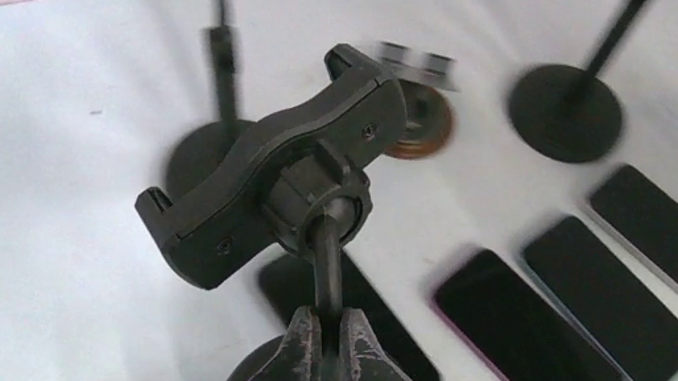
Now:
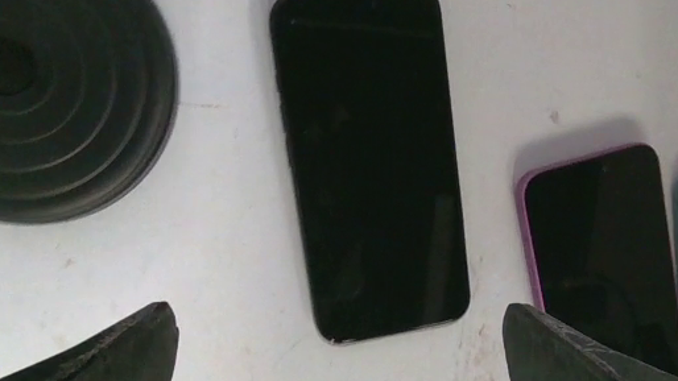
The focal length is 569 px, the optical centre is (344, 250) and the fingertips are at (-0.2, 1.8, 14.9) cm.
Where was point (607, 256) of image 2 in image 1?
[504, 313]
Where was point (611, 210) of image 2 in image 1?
[488, 288]
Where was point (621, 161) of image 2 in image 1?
[477, 263]
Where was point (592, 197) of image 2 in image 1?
[473, 287]
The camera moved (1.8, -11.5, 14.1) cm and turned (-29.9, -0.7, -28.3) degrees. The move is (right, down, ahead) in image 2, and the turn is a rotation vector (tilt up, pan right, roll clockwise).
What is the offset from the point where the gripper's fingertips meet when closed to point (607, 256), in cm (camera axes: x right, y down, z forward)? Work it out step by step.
Match in image 1: (504, 313)
Lens distortion: small
Corrected for the turn = (504, 313) rotated by (29.9, 0.7, 28.3) degrees = (543, 93)
Parallax in y = 93 - 256 = -163 px
Pixels from centre = 93 - 250 = -157 px
Depth = (focal length * move down - pixels from centre * move ahead) / parallax = (569 * (-11.5) - (-157) * 14.1) / (-163) = (-6543.5 - (-2213.7)) / (-163) = -4329.8 / (-163) = 26.6 cm
Right of the camera = (x - centre x) * depth / focal length = (607 - 344) * 26.6 / 569 = 12.3 cm
Down from the camera = (y - centre y) * depth / focal length = (256 - 250) * 26.6 / 569 = 0.3 cm
Offset = (right, down, depth) - fingertips = (12.3, 0.3, 26.6) - (-0.2, 1.8, 14.9) = (12.5, -1.5, 11.7) cm
Would the fingertips close on that exact spot? no
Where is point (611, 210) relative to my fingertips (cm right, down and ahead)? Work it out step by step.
Match in image 1: (488, 288)
Lens distortion: small
Corrected for the turn = (488, 288) rotated by (29.9, 0.7, 28.3) degrees = (545, 61)
Parallax in y = 61 - 210 = -149 px
Pixels from centre = 61 - 250 = -189 px
Depth = (focal length * move down - pixels from centre * move ahead) / parallax = (569 * (-11.5) - (-189) * 14.1) / (-149) = (-6543.5 - (-2664.9)) / (-149) = -3878.6 / (-149) = 26.0 cm
Right of the camera = (x - centre x) * depth / focal length = (611 - 344) * 26.0 / 569 = 12.2 cm
Down from the camera = (y - centre y) * depth / focal length = (210 - 250) * 26.0 / 569 = -1.8 cm
Offset = (right, down, depth) - fingertips = (12.2, -1.8, 26.0) - (-0.2, 1.8, 14.9) = (12.4, -3.6, 11.1) cm
Would the fingertips close on that exact spot? no
